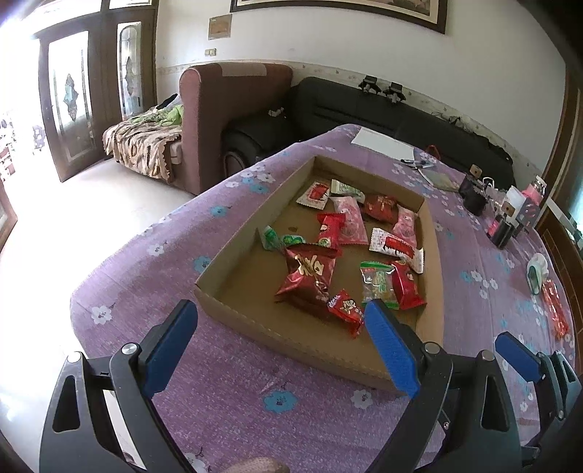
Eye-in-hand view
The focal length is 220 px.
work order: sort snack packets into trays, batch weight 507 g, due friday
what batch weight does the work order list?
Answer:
507 g
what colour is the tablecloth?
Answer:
purple with blue and white flowers
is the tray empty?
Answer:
no
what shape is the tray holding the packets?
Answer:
rectangular with rounded corners
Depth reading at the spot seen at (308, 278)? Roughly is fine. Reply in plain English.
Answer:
0.19 m or so.
